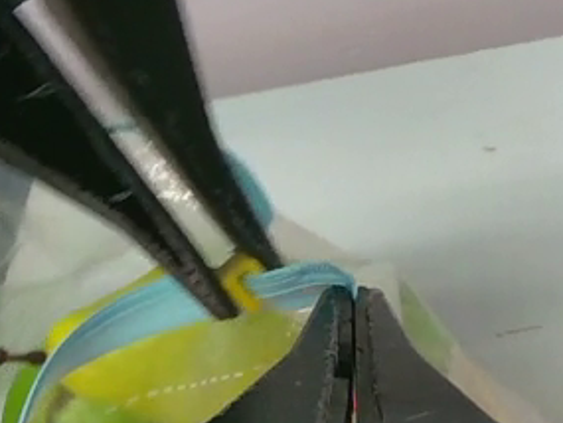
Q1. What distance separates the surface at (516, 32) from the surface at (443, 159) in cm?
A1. I get 17 cm.

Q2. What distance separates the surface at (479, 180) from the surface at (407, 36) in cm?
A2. I get 18 cm.

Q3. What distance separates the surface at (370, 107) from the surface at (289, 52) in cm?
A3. I get 11 cm.

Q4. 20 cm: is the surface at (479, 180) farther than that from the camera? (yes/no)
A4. yes

